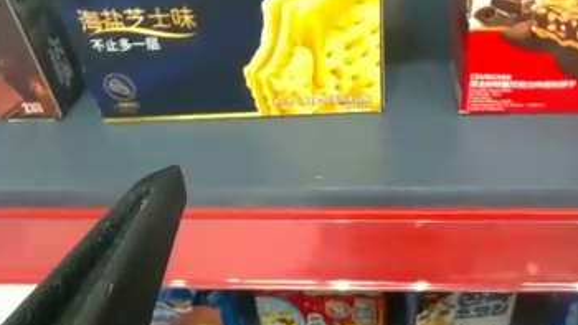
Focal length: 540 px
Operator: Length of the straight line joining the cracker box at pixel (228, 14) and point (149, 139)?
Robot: 81 mm
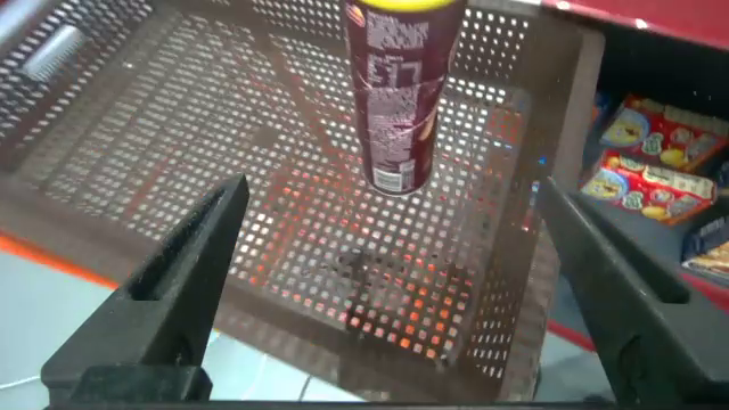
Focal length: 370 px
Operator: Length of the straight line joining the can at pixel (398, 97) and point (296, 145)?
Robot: 181 mm
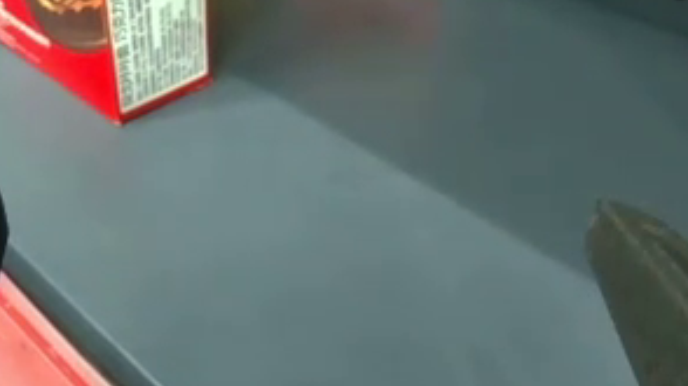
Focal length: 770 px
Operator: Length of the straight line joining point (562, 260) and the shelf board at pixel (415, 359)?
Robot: 60 mm
